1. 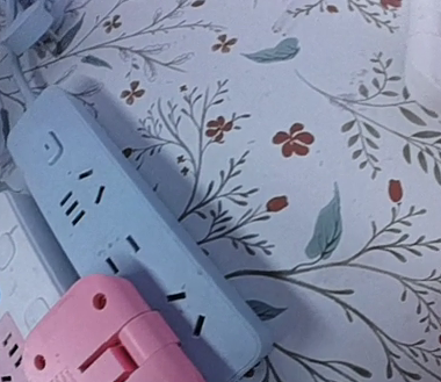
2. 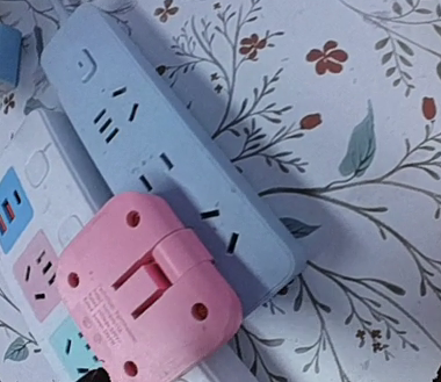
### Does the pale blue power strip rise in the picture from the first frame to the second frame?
yes

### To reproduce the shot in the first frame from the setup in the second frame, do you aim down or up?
up

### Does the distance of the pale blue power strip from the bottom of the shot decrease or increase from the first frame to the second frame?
increase

